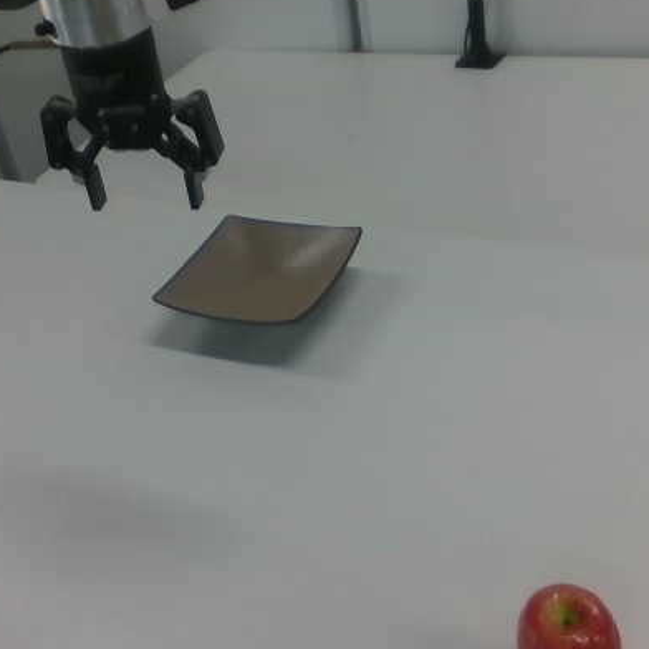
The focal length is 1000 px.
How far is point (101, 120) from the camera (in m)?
0.839
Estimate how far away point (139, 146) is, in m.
0.848
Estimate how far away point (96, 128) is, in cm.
83.5
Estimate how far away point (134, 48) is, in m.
0.783
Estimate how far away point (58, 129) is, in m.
0.853
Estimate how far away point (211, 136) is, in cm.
85.0
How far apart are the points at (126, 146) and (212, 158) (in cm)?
7.5
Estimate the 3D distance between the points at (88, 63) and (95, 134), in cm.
7.8
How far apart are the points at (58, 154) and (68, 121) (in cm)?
3.2
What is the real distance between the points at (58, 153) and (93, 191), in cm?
4.6
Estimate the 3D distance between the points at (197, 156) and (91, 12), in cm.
15.6
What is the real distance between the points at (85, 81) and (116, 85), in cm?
2.5
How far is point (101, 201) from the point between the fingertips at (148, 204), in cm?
4.3
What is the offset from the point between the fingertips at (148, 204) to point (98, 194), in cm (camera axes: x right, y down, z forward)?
-4.4, -0.9, 0.1
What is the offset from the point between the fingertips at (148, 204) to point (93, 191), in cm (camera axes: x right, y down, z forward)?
-4.7, -1.1, -1.0
